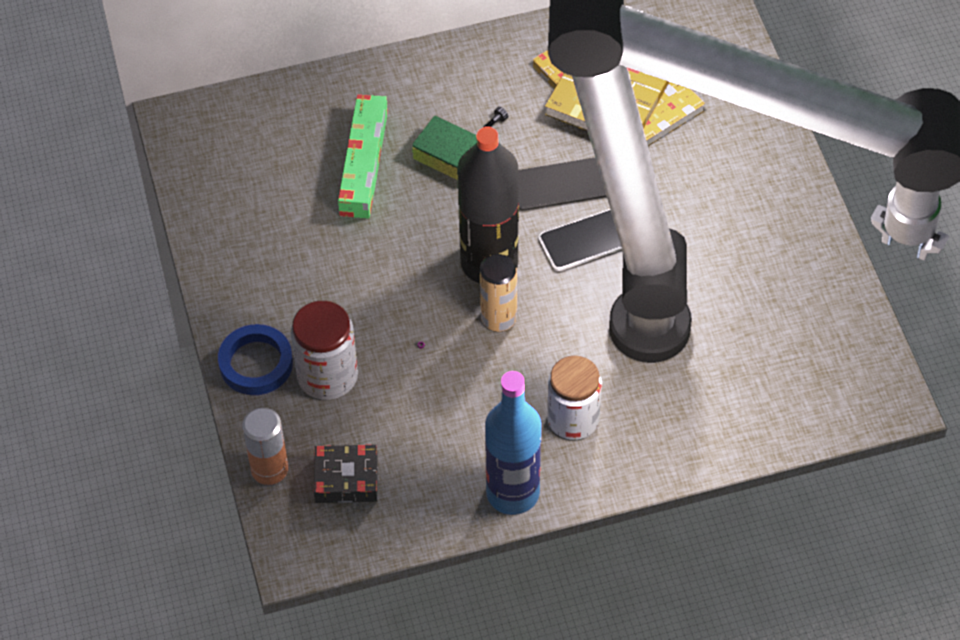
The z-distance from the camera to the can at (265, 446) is 3.28 m.
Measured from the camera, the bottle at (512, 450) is 3.19 m away.
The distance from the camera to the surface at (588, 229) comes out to 3.59 m.
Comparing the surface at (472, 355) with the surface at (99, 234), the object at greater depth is the surface at (99, 234).
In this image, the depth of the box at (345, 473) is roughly 3.35 m.
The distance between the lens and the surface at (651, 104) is 3.68 m.
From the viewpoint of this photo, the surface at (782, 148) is 3.68 m away.
